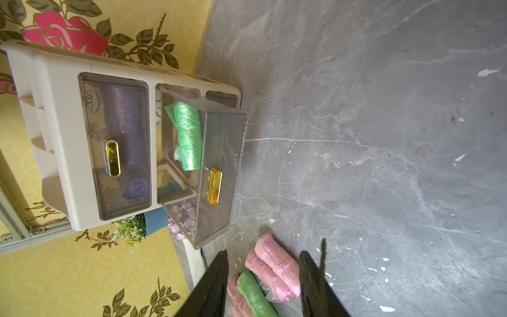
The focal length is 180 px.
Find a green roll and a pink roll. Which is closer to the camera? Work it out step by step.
Green roll: at (249, 287), depth ≈ 37.4 cm
Pink roll: at (270, 252), depth ≈ 31.2 cm
Comparison: 31.2 < 37.4
Closer to the camera: pink roll
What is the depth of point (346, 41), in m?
0.216
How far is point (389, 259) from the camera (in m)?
0.212
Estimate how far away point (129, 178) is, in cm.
26.4
